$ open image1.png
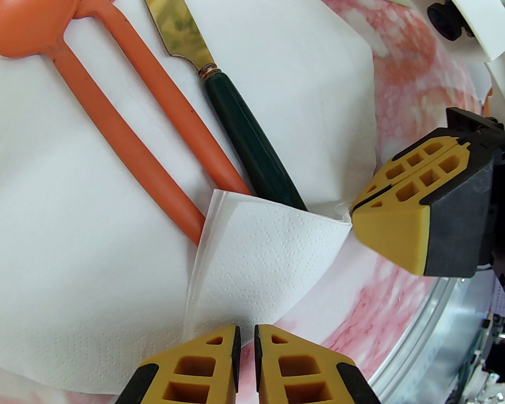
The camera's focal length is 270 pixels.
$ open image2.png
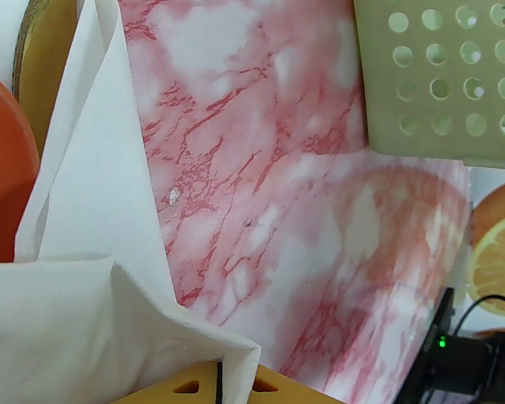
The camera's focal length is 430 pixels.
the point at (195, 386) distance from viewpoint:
8 cm
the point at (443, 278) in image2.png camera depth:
43 cm
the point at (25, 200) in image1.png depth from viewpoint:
6 cm
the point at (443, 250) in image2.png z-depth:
41 cm
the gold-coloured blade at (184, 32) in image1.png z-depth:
8 cm
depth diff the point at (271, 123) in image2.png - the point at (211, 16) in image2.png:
3 cm
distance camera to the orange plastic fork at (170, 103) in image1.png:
8 cm
